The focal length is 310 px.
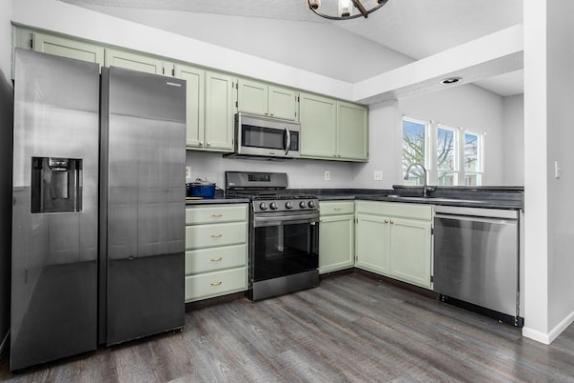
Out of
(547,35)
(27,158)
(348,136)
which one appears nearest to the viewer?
(27,158)

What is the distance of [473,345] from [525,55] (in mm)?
1987

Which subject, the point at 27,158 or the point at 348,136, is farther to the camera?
the point at 348,136

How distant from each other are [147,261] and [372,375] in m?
1.53

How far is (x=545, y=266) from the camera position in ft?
6.67

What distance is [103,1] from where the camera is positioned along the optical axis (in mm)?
2582

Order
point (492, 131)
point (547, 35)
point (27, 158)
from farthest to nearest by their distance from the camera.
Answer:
point (492, 131)
point (547, 35)
point (27, 158)

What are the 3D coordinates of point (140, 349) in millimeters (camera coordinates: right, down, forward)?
(-925, 994, 1923)

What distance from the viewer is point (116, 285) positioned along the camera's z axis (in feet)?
6.28

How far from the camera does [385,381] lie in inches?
63.5

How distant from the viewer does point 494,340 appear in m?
2.05

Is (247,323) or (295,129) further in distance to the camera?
(295,129)

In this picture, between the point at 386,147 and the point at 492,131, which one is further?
the point at 492,131

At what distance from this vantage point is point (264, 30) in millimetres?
3582

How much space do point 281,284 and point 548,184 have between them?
85.1 inches

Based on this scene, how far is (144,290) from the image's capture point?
2.00 meters

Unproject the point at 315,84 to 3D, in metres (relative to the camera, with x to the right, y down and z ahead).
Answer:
(0.33, -1.25, 3.60)

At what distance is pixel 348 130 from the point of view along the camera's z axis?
3936 millimetres

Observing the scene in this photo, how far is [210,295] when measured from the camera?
2.58m

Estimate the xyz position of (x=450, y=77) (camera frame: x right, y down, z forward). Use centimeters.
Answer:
(162, -113, 306)

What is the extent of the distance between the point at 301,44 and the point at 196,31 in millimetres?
1358

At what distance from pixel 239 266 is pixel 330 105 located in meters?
2.22

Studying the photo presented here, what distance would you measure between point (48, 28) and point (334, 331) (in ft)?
9.76
